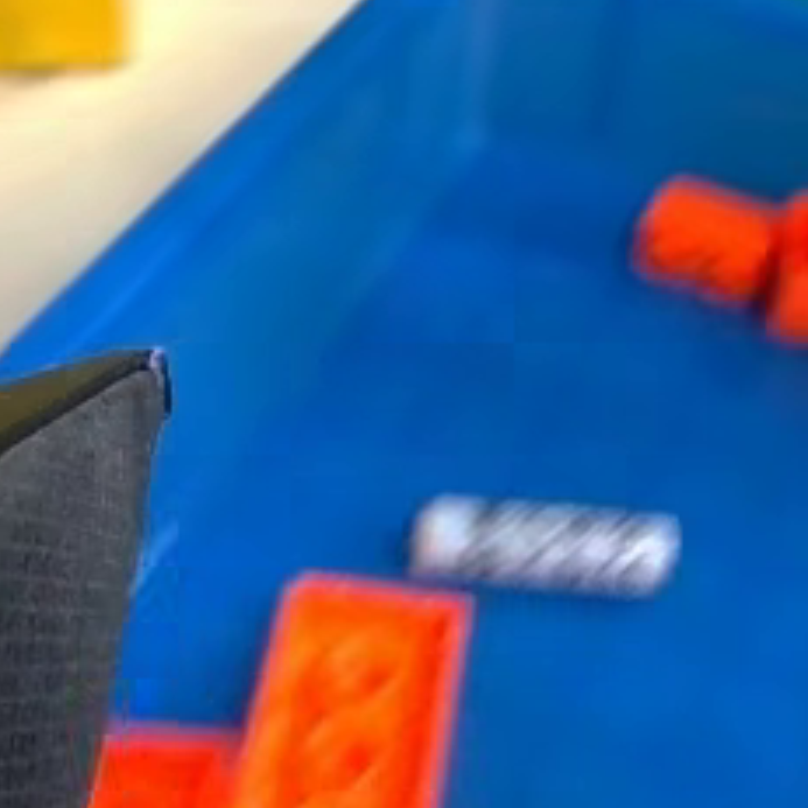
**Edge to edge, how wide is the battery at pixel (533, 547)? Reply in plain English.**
The battery at pixel (533, 547): about 0.015 m.

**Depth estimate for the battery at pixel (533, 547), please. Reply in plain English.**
Roughly 0.246 m from the viewpoint.

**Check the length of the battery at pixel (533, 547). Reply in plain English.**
around 0.048 m

